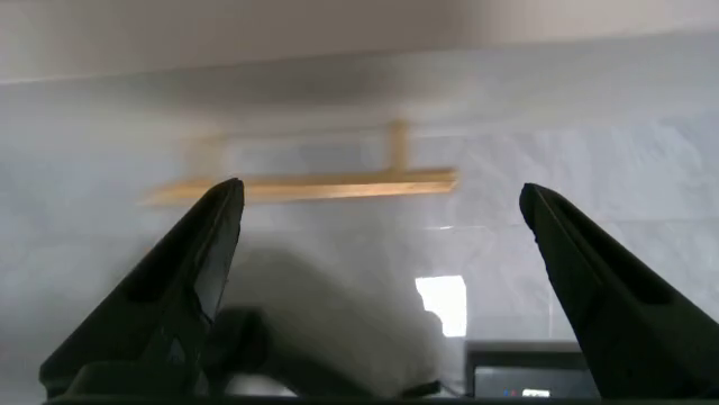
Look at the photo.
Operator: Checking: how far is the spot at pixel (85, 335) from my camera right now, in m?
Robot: 0.062 m
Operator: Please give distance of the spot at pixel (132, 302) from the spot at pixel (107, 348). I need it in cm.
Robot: 0.9 cm
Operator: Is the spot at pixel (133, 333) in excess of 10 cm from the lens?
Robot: no
